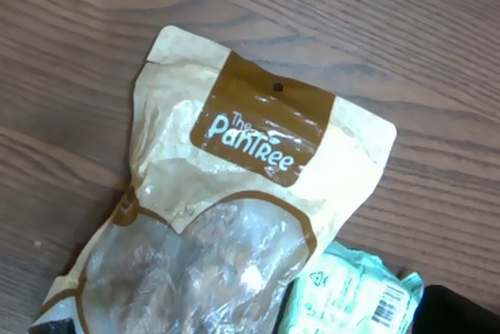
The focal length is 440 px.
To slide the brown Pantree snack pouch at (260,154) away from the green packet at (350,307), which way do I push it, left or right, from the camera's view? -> left
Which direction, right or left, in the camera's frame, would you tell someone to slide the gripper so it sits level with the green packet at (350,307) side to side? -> right
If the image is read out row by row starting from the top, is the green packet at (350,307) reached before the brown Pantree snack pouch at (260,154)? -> no
